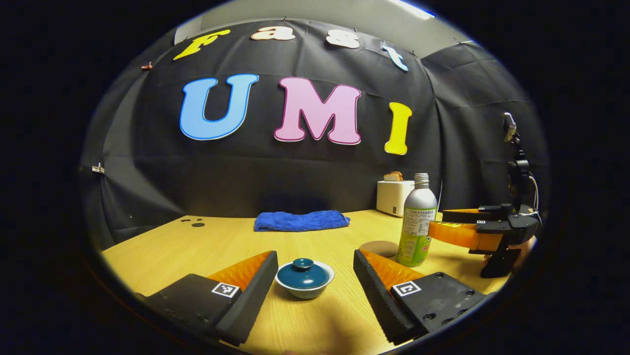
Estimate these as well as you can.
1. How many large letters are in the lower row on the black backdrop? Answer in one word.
Three
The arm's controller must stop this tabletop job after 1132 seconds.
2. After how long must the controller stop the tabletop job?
The controller must stop the job after 1132 seconds.
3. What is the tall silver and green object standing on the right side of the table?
It is a bottle.
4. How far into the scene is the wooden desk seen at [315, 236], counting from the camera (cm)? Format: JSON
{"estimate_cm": 42.9}
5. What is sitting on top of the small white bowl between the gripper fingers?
A teal lid
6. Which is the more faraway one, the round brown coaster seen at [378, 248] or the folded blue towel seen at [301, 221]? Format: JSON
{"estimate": "folded blue towel"}
